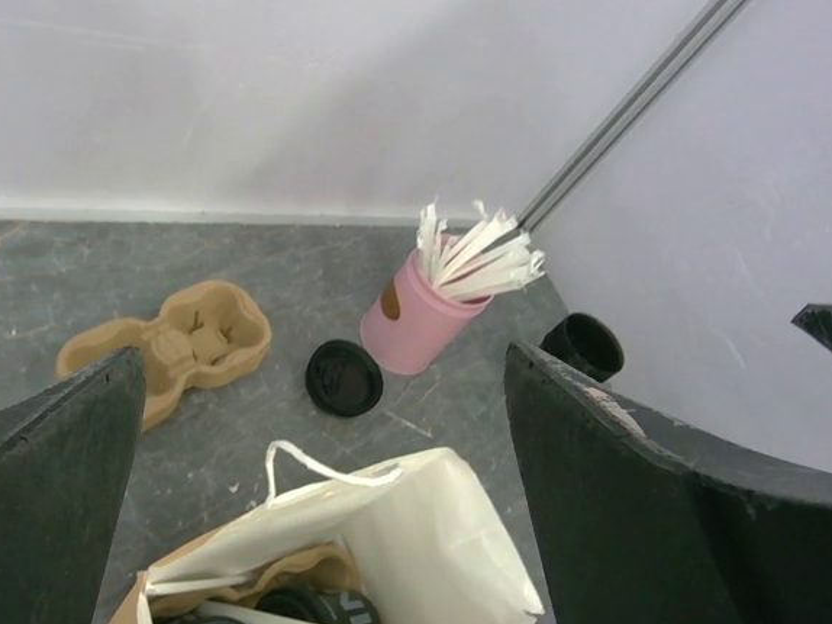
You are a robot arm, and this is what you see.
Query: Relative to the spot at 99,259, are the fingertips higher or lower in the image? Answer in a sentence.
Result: In the image, the fingertips appear lower than the spot at 99,259.
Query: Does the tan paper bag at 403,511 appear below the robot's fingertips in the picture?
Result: Yes.
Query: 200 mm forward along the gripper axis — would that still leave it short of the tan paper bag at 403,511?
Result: no
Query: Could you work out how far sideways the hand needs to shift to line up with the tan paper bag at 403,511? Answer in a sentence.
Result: The horizontal offset in the image from the tool tip to the tan paper bag at 403,511 is 2.3 in to the right.
